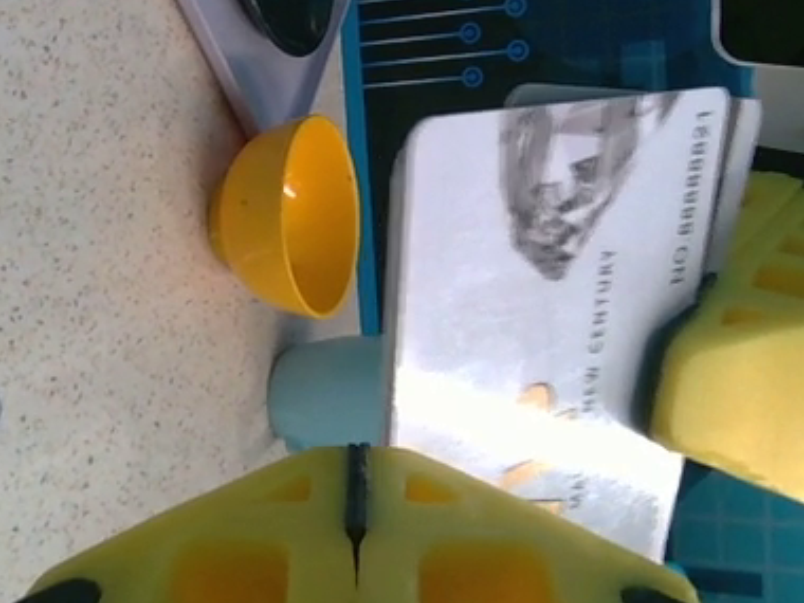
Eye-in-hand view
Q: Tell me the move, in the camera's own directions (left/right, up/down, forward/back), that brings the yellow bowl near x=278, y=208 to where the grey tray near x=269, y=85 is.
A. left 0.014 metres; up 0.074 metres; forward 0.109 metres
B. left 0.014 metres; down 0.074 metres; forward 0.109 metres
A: A
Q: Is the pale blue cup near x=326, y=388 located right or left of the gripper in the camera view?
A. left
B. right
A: A
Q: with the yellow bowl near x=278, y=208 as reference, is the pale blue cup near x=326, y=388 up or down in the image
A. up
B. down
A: B
